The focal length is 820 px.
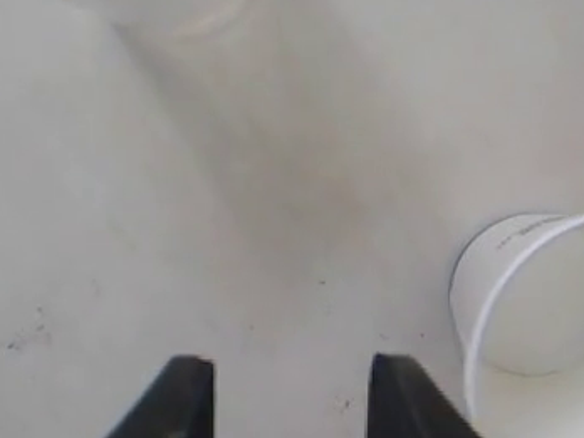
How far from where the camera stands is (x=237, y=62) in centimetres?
27.1

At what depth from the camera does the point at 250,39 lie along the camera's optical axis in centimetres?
27.0

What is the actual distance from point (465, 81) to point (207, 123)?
86 mm

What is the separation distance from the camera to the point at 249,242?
0.278m

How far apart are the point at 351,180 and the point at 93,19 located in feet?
0.329

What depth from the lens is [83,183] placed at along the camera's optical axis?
0.278 metres

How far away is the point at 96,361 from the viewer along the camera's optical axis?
28.5cm

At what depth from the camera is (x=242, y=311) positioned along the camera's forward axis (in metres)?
0.281

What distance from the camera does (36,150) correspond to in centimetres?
27.7

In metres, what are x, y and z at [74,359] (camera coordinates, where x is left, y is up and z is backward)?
(0.074, -0.048, -0.285)

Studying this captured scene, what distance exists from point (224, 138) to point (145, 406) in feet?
0.596

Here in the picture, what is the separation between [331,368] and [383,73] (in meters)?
0.101

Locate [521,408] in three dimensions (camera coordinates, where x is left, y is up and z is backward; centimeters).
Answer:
(-7.1, -5.9, -25.9)

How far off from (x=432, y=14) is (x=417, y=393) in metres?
0.187

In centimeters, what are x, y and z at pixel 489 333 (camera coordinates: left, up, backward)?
(-6.6, -3.8, -27.7)

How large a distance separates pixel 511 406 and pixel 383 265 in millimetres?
59

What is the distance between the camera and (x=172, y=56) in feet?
0.892

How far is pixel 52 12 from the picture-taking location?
0.891ft
